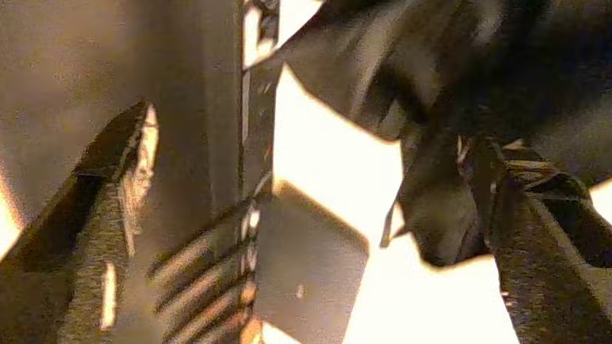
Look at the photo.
Operator: Need depth of the spot at pixel column 484, row 297 from the camera. [centimeters] Roughly is fine. Leave out the unit.
Robot: 33
Operator: What's the range from the camera to the spot at pixel column 373, row 257? [centimeters] Roughly is fine. Leave out the unit.
Robot: 37
Operator: Depth to the spot at pixel column 361, row 269, please. [centimeters] Roughly is fine. Leave out the unit.
Robot: 38
